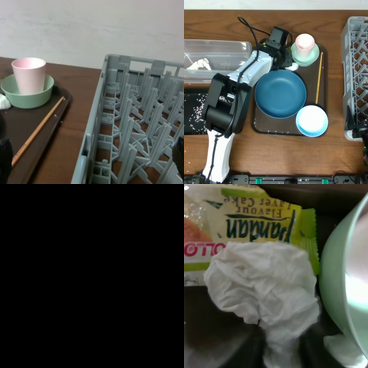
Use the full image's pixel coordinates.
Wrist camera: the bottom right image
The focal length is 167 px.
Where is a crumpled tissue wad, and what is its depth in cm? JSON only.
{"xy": [263, 288], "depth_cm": 8.2}
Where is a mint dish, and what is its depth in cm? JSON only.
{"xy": [355, 317], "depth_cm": 12.9}
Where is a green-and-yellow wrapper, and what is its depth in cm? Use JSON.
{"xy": [192, 230], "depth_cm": 8.5}
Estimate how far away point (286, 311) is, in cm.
8.1
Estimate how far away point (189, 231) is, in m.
0.09
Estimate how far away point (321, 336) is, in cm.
12.3
